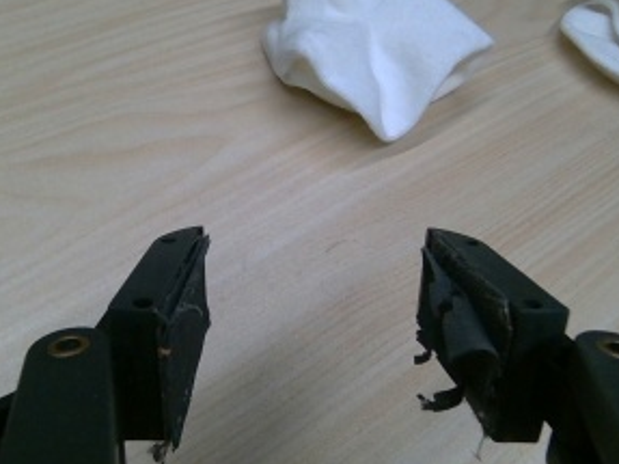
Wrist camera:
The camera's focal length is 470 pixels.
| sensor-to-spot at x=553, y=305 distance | 7.3cm. |
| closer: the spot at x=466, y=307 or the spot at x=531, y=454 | The spot at x=466, y=307. |
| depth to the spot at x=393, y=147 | 19.2cm. |
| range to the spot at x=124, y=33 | 19.8cm. |
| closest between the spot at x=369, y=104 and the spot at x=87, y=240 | The spot at x=87, y=240. |
